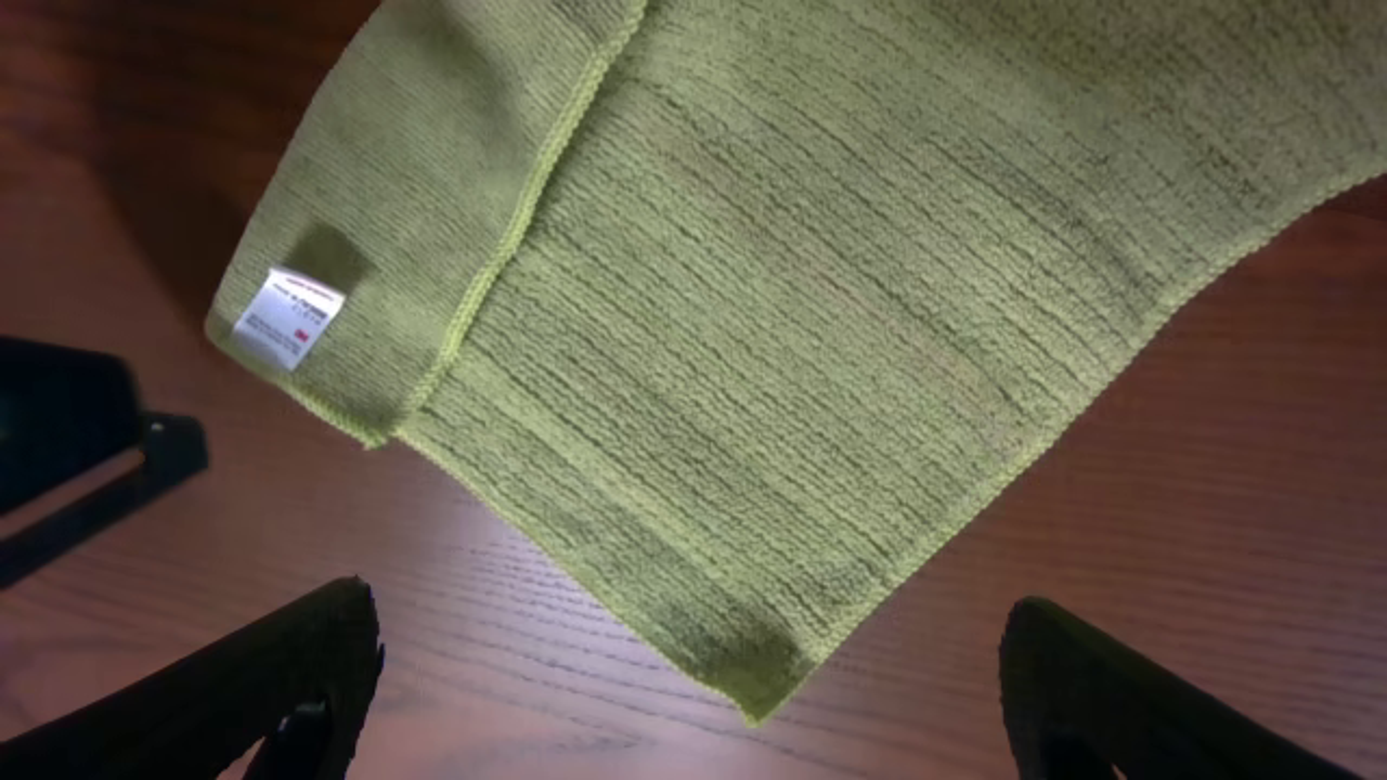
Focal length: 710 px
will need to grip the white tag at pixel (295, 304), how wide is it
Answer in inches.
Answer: 0.9 in
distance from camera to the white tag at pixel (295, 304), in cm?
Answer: 21.3 cm
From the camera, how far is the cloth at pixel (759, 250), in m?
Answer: 0.204 m
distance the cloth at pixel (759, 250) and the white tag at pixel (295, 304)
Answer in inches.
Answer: 5.6 in
